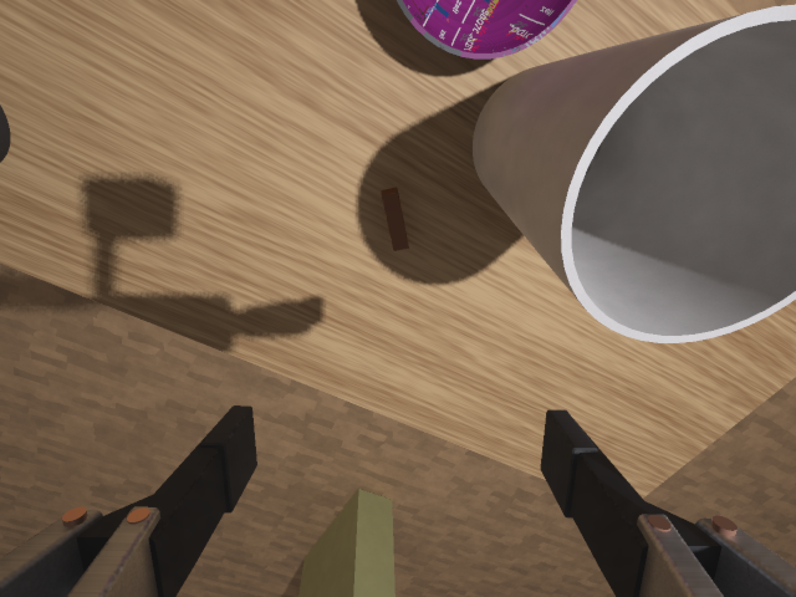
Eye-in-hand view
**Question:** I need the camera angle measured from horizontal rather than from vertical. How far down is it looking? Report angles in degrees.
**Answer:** 62

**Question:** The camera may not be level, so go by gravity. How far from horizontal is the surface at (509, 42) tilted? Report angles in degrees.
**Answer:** 62

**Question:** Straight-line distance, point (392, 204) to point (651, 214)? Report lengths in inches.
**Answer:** 8.0

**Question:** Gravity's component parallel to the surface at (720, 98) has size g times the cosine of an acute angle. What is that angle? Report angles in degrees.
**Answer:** 2

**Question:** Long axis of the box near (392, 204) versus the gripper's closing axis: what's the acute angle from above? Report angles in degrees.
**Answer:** 78

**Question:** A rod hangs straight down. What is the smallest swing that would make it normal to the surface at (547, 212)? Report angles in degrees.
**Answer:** 88

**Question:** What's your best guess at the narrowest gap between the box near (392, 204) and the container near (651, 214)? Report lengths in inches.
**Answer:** 2.9

